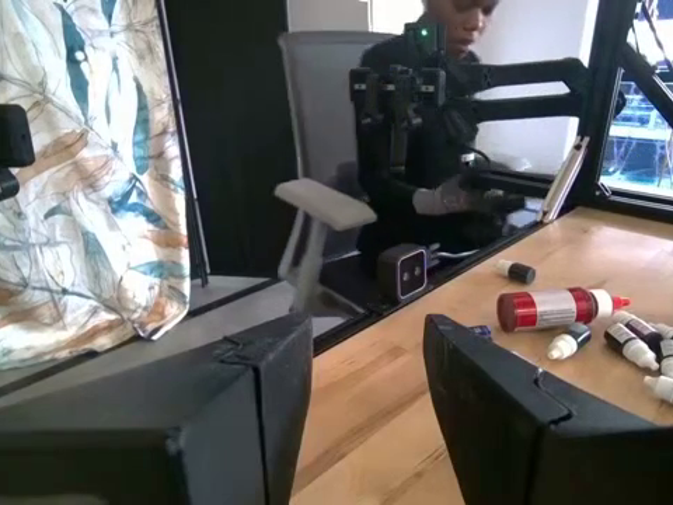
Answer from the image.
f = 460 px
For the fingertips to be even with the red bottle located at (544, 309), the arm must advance 25.9 centimetres.
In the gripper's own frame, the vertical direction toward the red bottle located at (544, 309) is down.
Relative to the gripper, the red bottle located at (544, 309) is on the right.
